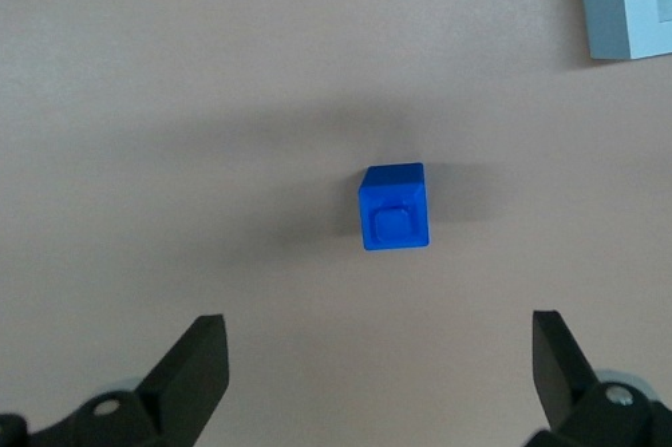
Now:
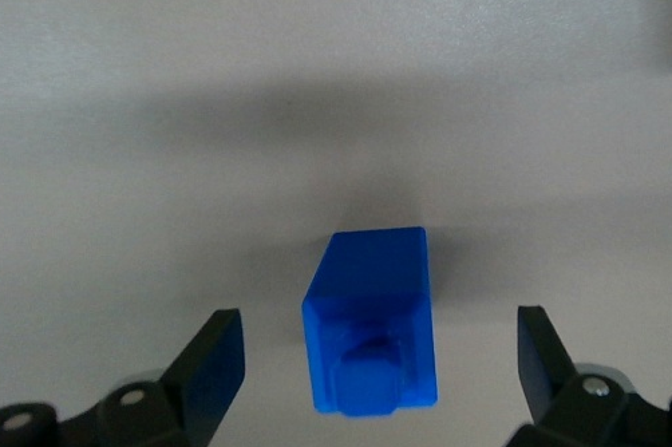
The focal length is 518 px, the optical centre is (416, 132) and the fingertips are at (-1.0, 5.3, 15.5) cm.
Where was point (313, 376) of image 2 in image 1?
[364, 227]
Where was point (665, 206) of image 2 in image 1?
[569, 149]
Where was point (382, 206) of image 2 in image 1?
[397, 150]
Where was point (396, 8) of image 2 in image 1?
[406, 34]
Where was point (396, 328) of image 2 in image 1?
[407, 200]
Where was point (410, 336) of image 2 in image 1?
[414, 206]
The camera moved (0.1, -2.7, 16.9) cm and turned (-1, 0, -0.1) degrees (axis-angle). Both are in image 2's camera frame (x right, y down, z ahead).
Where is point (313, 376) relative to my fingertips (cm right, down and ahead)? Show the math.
In image 1: (364, 227)
Lens distortion: small
Corrected for the turn = (364, 227) rotated by (1, 0, 0.1) degrees = (364, 218)
Parallax in y = 218 − 376 = -158 px
Pixels from centre = 218 − 132 = 86 px
Depth = (focal length × move down − pixels from centre × move ahead) / parallax = (518 × (-2.7) − 86 × 16.9) / (-158) = (-1398.6 − 1453.4) / (-158) = -2852 / (-158) = 18.1 cm
Right of the camera = (x − centre x) × depth / focal length = (313 − 416) × 18.1 / 518 = -3.6 cm
Down from the camera = (y − centre y) × depth / focal length = (376 − 132) × 18.1 / 518 = 8.5 cm
From the fingertips = (right, down, depth) − fingertips = (-3.6, 8.5, 18.1) − (-1.0, 5.3, 15.5) = (-2.6, 3.2, 2.6) cm
Between the fingers? no
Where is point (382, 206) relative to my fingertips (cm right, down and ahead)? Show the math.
In image 1: (397, 150)
Lens distortion: small
Corrected for the turn = (397, 150) rotated by (1, 0, 0.1) degrees = (397, 141)
Parallax in y = 141 − 206 = -65 px
Pixels from centre = 141 − 132 = 9 px
Depth = (focal length × move down − pixels from centre × move ahead) / parallax = (518 × (-2.7) − 9 × 16.9) / (-65) = (-1398.6 − 152.1) / (-65) = -1550.7 / (-65) = 23.9 cm
Right of the camera = (x − centre x) × depth / focal length = (382 − 416) × 23.9 / 518 = -1.6 cm
Down from the camera = (y − centre y) × depth / focal length = (206 − 132) × 23.9 / 518 = 3.4 cm
From the fingertips = (right, down, depth) − fingertips = (-1.6, 3.4, 23.9) − (-1.0, 5.3, 15.5) = (-0.6, -1.9, 8.4) cm
Between the fingers? no
